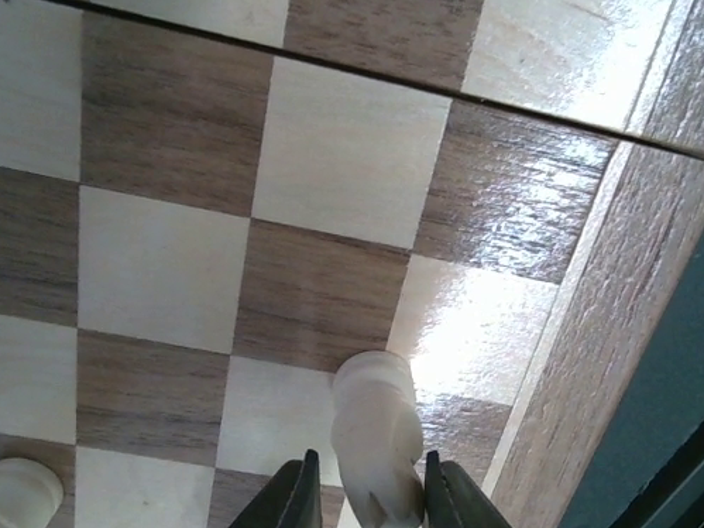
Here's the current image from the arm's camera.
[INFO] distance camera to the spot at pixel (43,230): 10 centimetres
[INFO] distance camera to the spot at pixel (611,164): 10 centimetres
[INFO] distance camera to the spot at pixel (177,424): 12 centimetres
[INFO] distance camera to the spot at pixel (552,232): 10 centimetres
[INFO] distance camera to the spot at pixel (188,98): 10 centimetres
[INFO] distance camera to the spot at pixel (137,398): 12 centimetres
